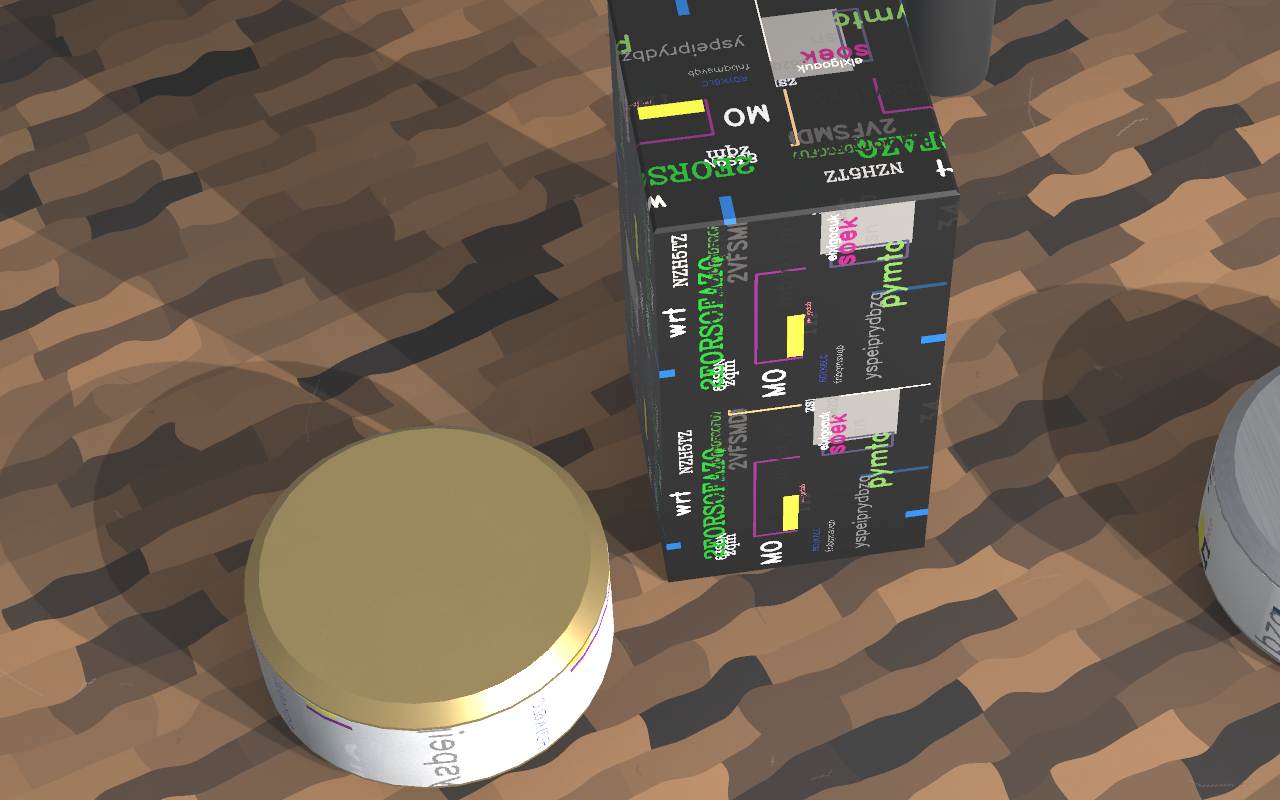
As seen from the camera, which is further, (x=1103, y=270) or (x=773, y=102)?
(x=1103, y=270)

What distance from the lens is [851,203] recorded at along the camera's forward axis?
0.512m

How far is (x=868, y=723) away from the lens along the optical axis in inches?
23.04

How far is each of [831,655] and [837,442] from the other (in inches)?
2.20

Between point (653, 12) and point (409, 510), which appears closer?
point (653, 12)

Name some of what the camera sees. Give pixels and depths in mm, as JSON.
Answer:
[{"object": "box", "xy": [781, 275], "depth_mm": 526}]

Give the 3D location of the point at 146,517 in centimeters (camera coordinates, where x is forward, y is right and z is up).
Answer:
(62.9, -12.5, -3.0)

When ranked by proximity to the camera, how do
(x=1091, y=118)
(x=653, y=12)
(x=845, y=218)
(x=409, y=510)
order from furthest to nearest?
(x=1091, y=118), (x=409, y=510), (x=653, y=12), (x=845, y=218)

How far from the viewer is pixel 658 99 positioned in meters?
0.533

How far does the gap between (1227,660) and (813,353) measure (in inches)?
5.22

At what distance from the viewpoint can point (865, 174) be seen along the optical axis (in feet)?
1.697

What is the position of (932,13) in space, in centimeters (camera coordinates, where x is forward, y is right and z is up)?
(68.7, 8.1, 10.7)

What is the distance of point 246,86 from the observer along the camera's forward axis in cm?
72.3

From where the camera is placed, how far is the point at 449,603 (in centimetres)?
56.8

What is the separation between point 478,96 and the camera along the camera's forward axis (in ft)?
2.353

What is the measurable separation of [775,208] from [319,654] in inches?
5.80

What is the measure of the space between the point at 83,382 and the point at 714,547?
0.178 metres

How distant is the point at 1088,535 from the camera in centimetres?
61.6
